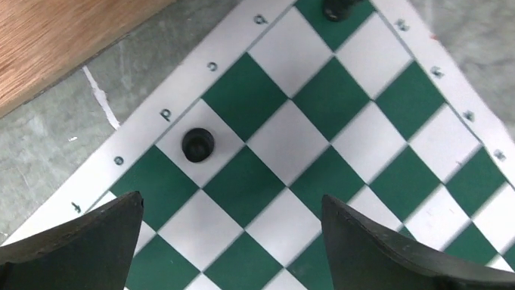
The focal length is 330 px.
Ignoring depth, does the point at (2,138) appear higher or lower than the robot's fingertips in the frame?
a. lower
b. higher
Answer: b
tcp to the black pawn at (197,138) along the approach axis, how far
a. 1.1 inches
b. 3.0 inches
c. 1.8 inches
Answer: c
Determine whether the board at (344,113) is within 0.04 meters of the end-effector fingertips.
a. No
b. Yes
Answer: a
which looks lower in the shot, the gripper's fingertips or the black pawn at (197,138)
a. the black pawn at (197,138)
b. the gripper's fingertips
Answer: b
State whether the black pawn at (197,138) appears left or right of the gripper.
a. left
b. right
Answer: a
